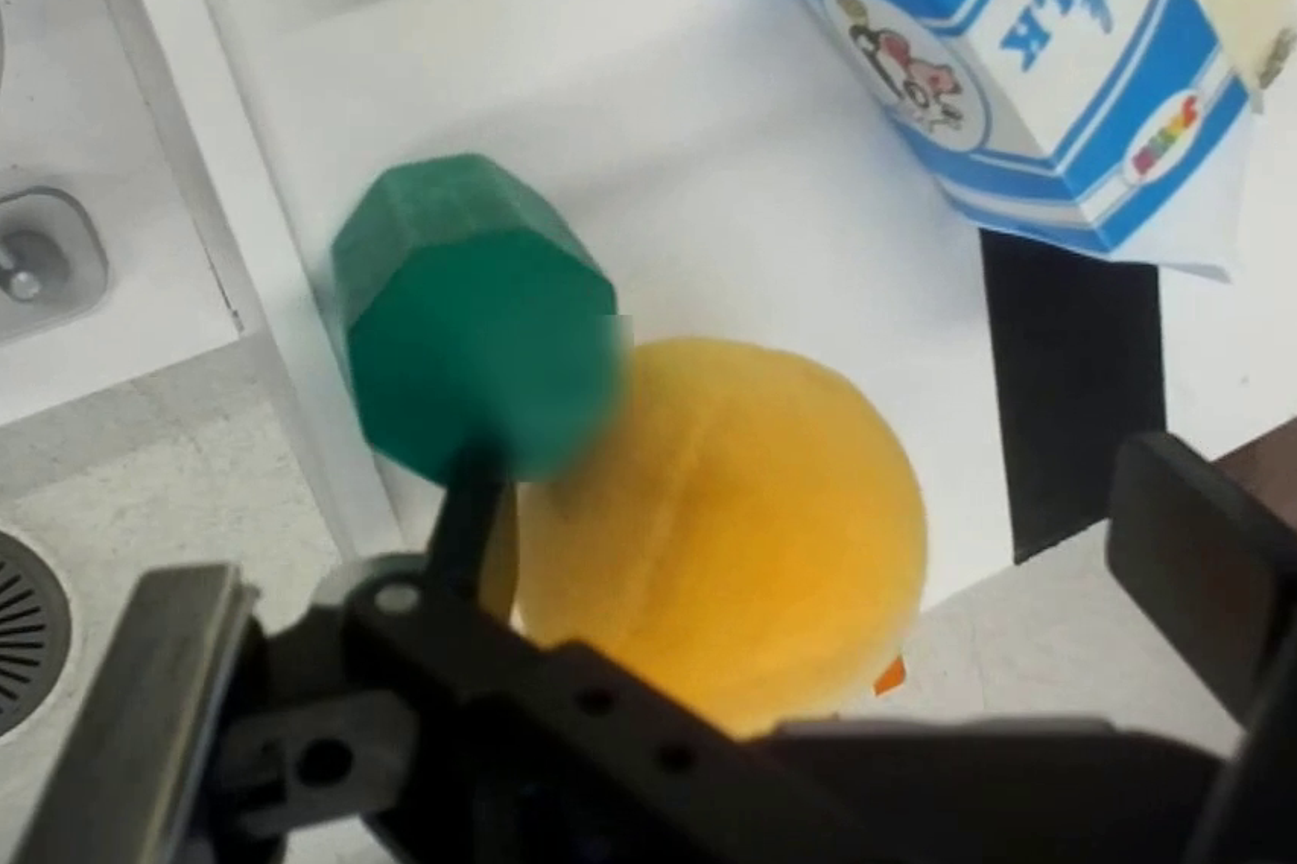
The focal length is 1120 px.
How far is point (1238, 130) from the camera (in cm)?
19.7
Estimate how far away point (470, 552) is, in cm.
12.7
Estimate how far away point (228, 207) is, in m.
0.17
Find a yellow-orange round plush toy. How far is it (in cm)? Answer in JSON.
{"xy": [721, 545], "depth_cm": 16.2}
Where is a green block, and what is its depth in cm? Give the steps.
Pixel: (472, 286)
Edge pixels: (344, 338), (615, 300)
Size in the image = √((615 - 344)² + (338 - 300)²) = 274 px
Real size ≈ 3.6 cm
Depth = focal length × real size / size in the image = 1120 × 3.6 / 274 = 14.7 cm
